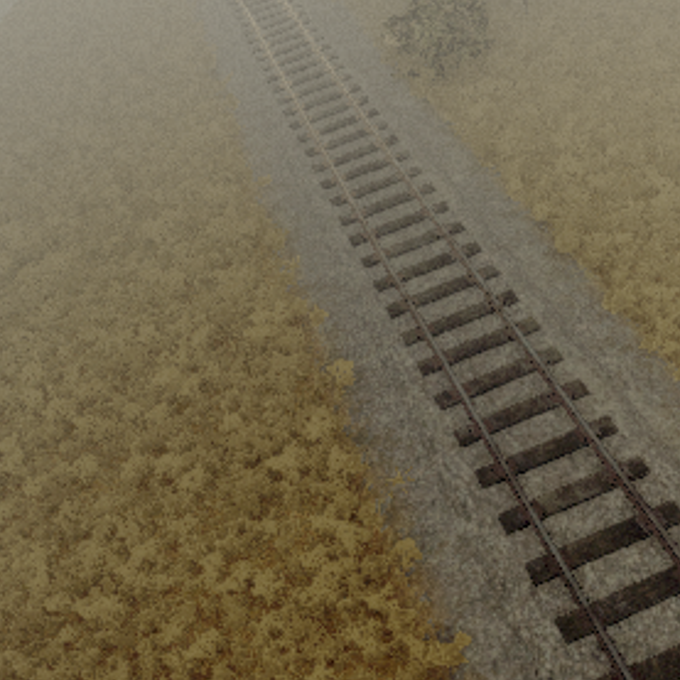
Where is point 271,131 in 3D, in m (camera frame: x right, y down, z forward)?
(-2.03, -6.40, 24.93)

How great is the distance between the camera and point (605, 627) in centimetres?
1046

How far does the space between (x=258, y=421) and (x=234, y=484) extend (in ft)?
5.57

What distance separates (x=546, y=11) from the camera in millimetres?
26037

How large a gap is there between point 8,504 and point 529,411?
34.2ft

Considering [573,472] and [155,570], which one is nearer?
[573,472]

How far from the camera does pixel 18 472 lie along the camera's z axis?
17.0m

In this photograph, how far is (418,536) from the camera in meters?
12.7

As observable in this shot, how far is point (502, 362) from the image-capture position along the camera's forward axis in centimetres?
1477

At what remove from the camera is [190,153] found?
84.7 feet

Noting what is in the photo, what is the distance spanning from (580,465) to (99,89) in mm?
25995

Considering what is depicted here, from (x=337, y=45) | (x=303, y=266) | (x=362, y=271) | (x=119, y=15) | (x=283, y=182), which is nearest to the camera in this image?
(x=362, y=271)

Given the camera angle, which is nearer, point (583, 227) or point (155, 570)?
point (155, 570)

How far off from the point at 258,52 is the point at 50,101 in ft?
29.3

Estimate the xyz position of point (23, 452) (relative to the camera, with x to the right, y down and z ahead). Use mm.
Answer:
(-6784, 2484, 17486)

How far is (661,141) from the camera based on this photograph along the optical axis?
63.7ft

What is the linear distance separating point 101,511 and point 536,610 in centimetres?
876

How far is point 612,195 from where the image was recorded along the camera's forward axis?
1851 cm

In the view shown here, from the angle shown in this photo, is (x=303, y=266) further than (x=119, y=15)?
No

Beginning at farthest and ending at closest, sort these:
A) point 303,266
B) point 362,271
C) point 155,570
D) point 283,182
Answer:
point 283,182 → point 303,266 → point 362,271 → point 155,570

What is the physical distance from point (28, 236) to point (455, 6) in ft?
46.8

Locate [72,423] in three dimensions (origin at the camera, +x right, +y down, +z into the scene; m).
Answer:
(-5.94, 1.92, 18.09)

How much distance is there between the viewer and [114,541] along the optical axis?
1488 centimetres
